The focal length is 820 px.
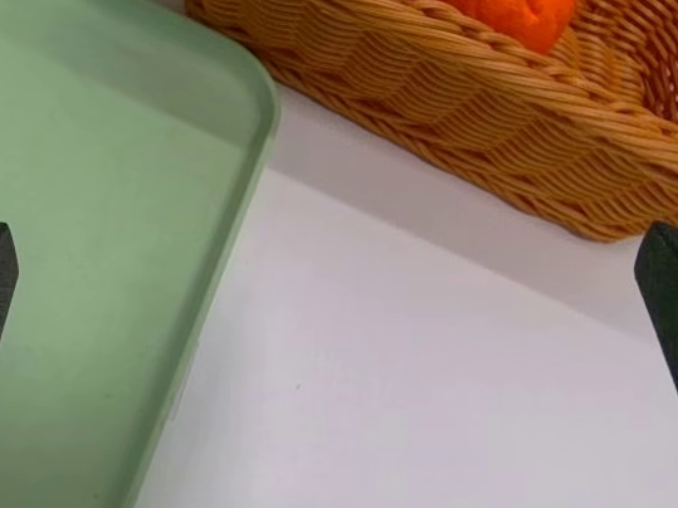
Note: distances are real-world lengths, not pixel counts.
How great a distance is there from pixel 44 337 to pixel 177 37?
142mm

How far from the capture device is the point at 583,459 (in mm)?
320

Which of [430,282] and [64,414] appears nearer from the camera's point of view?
[64,414]

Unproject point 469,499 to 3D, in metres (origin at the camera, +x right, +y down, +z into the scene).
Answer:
(0.045, 0.087, 0.290)

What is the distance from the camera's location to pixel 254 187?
12.17 inches

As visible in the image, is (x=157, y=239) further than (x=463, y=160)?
No

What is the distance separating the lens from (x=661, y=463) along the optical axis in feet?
1.097

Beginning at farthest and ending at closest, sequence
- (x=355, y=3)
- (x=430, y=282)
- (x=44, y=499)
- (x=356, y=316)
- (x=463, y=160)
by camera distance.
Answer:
(x=463, y=160) > (x=430, y=282) > (x=356, y=316) > (x=355, y=3) > (x=44, y=499)

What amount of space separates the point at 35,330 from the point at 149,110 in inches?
4.10

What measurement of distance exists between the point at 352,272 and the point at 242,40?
10.6cm

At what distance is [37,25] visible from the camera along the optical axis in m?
0.312

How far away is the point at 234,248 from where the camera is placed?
0.990 ft

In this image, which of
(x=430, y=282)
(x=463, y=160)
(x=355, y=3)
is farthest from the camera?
(x=463, y=160)

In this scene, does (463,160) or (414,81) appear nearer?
(414,81)

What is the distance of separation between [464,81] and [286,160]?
78 millimetres

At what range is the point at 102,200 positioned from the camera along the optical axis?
28.6 centimetres

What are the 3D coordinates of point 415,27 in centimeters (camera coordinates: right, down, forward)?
(2.4, -7.4, 27.2)

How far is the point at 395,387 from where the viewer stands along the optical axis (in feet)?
0.985

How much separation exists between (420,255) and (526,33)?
96 mm

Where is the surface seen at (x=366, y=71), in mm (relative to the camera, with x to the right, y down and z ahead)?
(10, -71, 323)

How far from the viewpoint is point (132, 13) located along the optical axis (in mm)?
329

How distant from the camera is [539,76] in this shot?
0.924 ft

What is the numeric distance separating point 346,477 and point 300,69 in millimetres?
167
